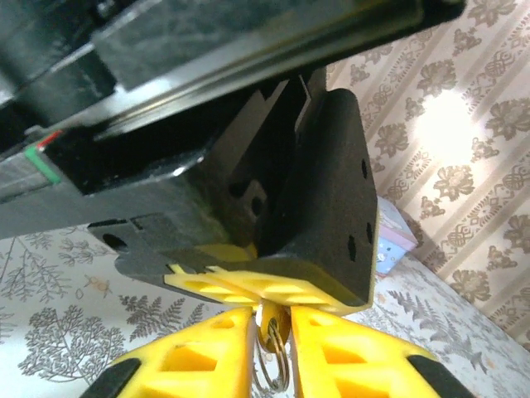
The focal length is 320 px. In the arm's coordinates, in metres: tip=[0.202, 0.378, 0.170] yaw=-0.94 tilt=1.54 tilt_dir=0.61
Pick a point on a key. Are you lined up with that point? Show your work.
Key: at (271, 320)
Spot straight below the gripper: (271, 322)
Offset right in the image ≈ -0.003 m
Offset up in the image ≈ -0.004 m
Image right, in the arm's axes = (cos(yaw), sin(yaw)) = (cos(-0.94), sin(-0.94)) = (0.590, -0.808)
Image up, in the arm's axes = (-sin(yaw), cos(yaw)) = (0.808, 0.590)
Move = offset right · image right + offset up · image up = -0.003 · (0.590, -0.808) + (-0.004) · (0.808, 0.590) = (-0.005, 0.000) m
Target = tip + move = (0.202, 0.378) + (-0.005, 0.000) = (0.197, 0.378) m
Length of the move = √((-0.005)² + 0.000²) = 0.005 m
Lined up (within 0.02 m)? 0.005 < 0.02, so yes
